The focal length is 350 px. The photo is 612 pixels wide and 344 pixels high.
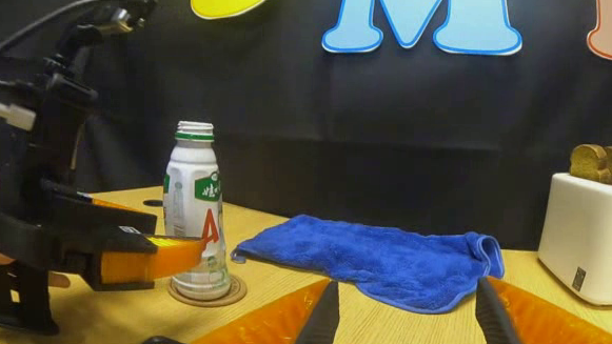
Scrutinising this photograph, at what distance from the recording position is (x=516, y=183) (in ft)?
1.61

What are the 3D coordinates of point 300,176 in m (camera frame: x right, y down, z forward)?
(-0.011, 0.009, 0.646)

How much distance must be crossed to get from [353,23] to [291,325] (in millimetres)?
591

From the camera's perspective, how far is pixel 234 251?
1.556ft

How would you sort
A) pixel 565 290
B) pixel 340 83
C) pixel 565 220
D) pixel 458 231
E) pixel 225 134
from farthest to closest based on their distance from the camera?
pixel 225 134
pixel 340 83
pixel 458 231
pixel 565 220
pixel 565 290

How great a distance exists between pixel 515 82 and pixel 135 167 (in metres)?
0.85

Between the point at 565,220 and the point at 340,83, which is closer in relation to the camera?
the point at 565,220

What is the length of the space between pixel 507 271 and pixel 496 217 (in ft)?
0.46

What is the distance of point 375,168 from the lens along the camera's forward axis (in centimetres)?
58.5

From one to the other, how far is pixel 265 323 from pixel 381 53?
55.4 centimetres

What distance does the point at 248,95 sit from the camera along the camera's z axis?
673mm

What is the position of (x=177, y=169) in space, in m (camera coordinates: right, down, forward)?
(-0.120, 0.000, 0.295)

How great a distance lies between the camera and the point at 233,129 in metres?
0.70

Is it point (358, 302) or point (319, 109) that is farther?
point (319, 109)

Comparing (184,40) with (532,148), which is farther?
(184,40)

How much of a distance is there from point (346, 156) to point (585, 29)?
0.54 m

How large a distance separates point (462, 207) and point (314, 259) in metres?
0.29

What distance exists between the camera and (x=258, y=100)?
664 millimetres

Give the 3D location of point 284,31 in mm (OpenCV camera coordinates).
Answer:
(-57, -319, 628)

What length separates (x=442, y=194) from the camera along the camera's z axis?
54.3 cm

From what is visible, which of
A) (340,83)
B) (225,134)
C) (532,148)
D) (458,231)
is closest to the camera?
(532,148)

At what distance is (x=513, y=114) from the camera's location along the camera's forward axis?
1.569 feet

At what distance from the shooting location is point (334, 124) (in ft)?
1.98
